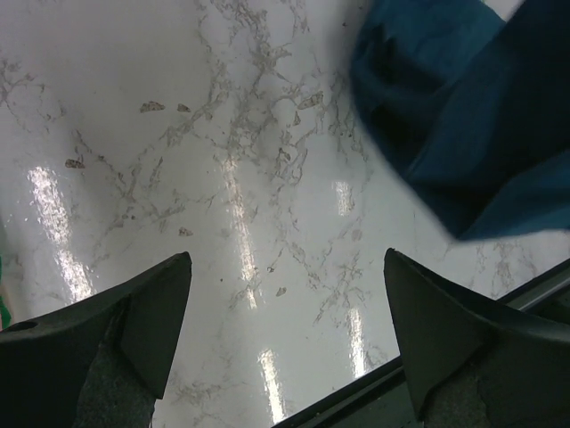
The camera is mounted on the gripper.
[request] Which of point (124, 109) and point (473, 24) is the camera farther from?
[reply] point (473, 24)
[request] Looking at this photo, what's the depth of point (155, 390)? [cm] Roughly is fine. Digits only.
[reply] 11
[request] At what distance from the camera does point (296, 226) appear? [cm] Roughly is fine. Digits only.
[reply] 31
